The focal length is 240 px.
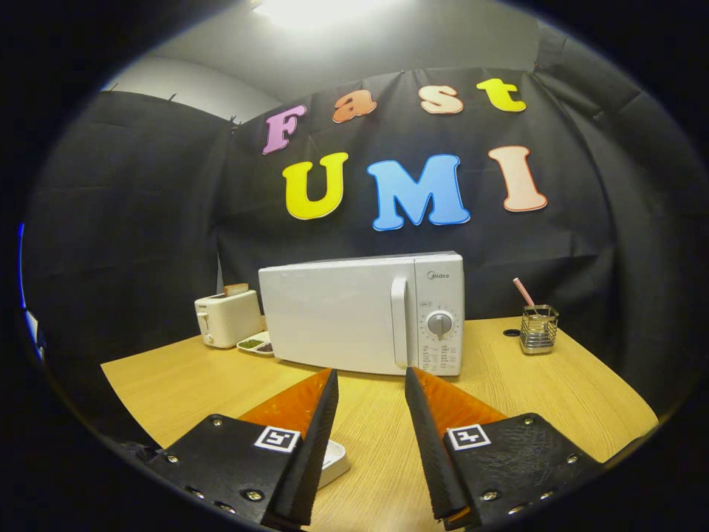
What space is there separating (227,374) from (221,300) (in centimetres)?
26.1

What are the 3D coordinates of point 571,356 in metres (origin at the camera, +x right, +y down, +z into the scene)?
(0.445, 0.212, 0.312)

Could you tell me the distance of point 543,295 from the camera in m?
0.600

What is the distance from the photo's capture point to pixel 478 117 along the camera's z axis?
687mm

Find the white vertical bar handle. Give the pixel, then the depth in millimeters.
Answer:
(399, 322), 360 millimeters

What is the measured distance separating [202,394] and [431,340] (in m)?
0.444

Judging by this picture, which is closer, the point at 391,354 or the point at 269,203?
the point at 391,354

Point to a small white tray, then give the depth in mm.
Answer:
[256,345], 617 mm

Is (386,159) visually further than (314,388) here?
Yes

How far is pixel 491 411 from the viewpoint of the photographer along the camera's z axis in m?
0.074

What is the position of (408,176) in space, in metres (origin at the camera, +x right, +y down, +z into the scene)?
(0.189, -0.373, 0.801)

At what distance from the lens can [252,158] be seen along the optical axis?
44.15 inches

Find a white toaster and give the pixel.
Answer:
(227, 317)

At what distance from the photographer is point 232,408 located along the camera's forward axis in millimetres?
297

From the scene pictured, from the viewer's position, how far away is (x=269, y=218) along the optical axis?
1.052 m

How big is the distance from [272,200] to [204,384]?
922 millimetres

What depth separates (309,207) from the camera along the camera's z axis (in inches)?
38.08

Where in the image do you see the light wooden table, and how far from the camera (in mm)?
[191, 380], 378 mm

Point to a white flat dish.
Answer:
[334,462]

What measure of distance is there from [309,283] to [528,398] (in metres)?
0.443

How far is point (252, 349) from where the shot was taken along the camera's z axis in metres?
0.580

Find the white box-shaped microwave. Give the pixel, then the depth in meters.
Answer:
(362, 313), 0.404 meters

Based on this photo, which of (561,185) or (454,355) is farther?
(561,185)
